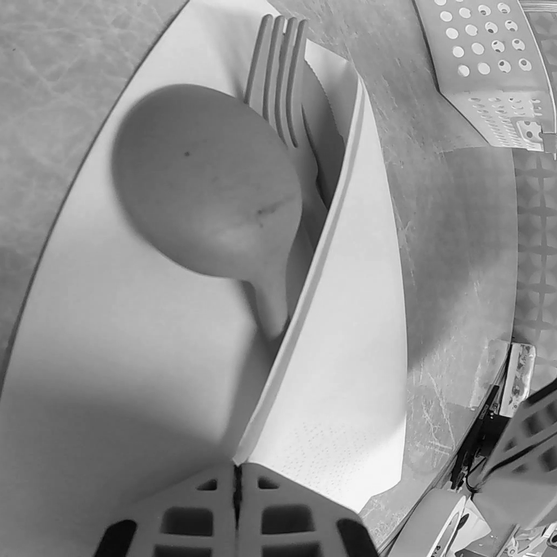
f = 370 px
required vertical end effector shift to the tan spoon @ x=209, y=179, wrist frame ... Up by 7.0 cm.
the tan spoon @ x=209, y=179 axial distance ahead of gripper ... 0.7 cm.
